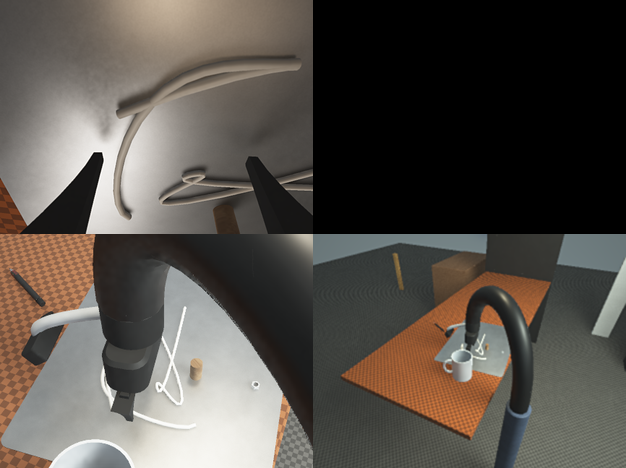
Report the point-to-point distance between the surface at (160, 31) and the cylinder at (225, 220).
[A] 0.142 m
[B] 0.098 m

[A]

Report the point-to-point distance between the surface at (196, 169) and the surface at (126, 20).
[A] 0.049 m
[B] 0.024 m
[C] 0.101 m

[C]

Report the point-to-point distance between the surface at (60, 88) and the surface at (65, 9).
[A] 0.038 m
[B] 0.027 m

[A]

